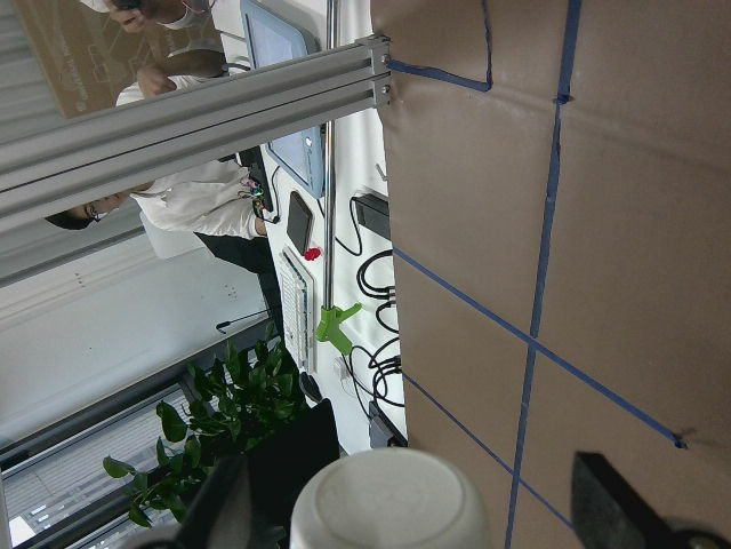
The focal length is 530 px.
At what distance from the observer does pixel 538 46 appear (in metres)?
0.400

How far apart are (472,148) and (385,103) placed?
11.8 centimetres

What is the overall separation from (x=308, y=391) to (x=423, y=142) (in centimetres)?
116.5

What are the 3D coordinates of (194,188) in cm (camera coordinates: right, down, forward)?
(-51.0, -25.4, 156.5)

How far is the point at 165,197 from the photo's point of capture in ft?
5.113

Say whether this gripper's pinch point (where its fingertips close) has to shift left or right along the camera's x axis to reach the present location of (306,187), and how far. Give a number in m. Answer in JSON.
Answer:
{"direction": "left", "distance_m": 0.123}

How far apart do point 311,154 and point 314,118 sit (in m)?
0.378

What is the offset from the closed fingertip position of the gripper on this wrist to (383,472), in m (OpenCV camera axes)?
(-0.007, 0.002, 0.000)

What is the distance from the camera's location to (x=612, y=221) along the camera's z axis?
41.0cm

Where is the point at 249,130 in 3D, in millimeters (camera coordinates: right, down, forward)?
(-109, -132, 488)

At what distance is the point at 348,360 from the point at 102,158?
2.921 feet

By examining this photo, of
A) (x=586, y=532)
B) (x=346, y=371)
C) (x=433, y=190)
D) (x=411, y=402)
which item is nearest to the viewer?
(x=586, y=532)

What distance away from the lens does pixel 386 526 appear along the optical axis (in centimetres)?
14.4

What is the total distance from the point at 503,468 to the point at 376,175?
45.5 cm

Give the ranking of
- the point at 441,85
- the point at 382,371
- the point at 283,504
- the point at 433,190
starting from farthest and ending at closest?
1. the point at 283,504
2. the point at 382,371
3. the point at 433,190
4. the point at 441,85

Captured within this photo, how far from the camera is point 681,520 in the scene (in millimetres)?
482

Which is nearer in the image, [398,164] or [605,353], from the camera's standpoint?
[605,353]

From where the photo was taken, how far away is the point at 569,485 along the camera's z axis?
1.988 feet

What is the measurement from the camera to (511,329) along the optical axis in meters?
0.576

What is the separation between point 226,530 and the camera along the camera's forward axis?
0.123m

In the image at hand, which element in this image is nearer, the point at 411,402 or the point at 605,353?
the point at 605,353

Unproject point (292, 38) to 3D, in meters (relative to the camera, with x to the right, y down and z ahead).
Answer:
(-0.111, -0.350, 0.787)

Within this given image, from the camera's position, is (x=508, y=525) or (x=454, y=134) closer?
(x=454, y=134)

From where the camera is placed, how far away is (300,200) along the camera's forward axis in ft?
3.589

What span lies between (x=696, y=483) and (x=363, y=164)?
589mm

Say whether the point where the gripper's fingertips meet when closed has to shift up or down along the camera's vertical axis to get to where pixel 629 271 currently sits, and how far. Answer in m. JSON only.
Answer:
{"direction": "up", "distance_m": 0.060}

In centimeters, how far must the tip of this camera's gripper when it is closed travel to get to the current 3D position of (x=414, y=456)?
0.5
